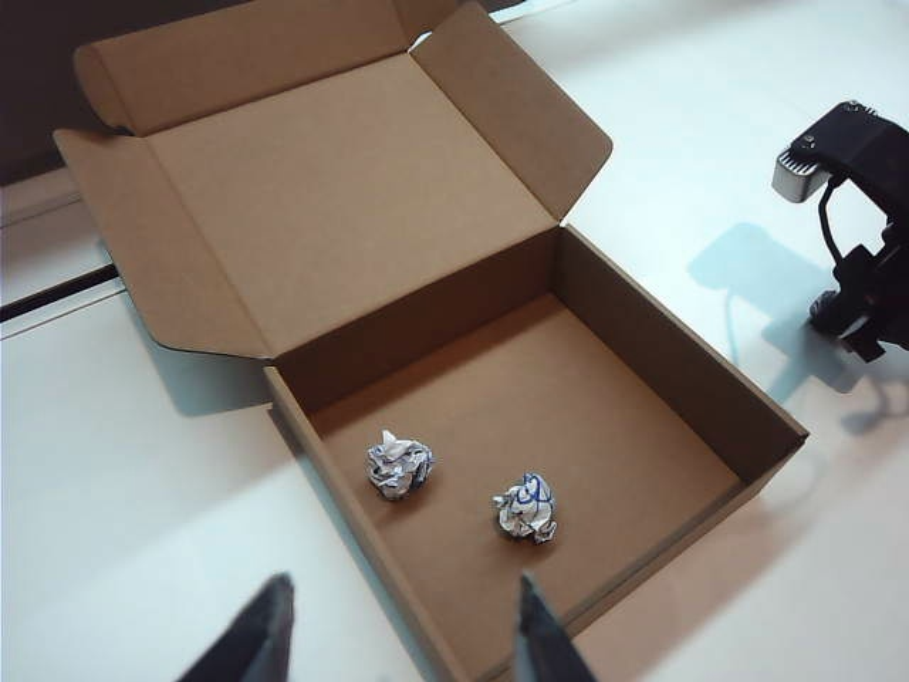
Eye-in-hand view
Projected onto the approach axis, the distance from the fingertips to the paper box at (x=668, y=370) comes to 26 centimeters.
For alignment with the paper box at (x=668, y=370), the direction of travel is right.
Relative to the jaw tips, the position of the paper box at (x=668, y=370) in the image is higher.
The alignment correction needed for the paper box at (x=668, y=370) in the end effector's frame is 12 centimeters right and 12 centimeters down.
